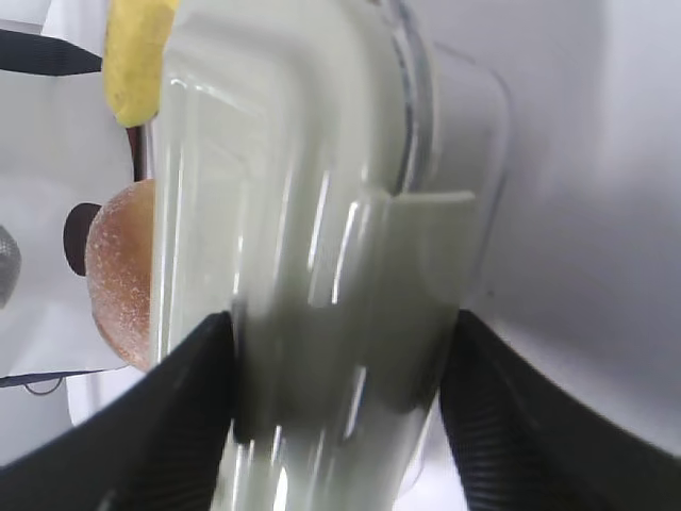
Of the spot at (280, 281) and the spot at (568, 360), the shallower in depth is the spot at (280, 281).
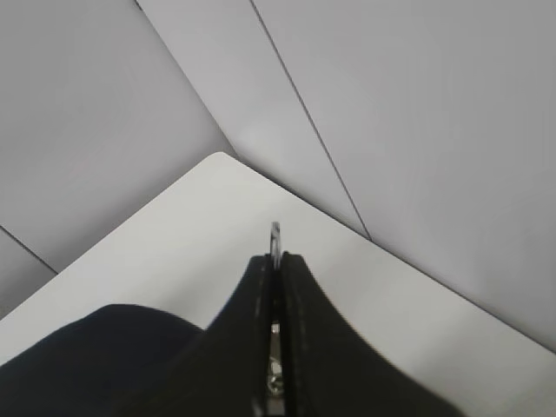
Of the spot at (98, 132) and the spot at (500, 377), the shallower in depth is the spot at (500, 377).
